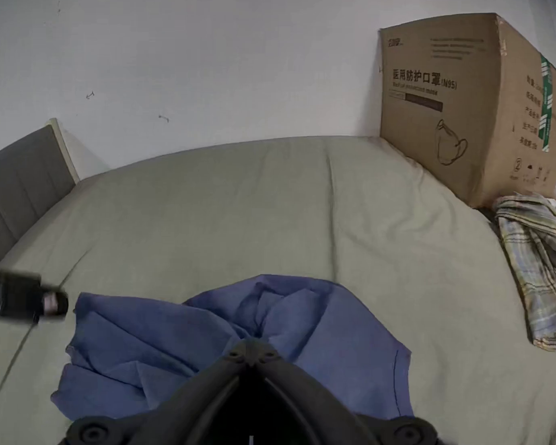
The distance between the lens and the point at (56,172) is seven hundred fourteen millimetres.
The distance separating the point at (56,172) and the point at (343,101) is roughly one thousand three hundred twenty-five millimetres.
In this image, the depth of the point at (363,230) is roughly three hundred eighty-one millimetres.
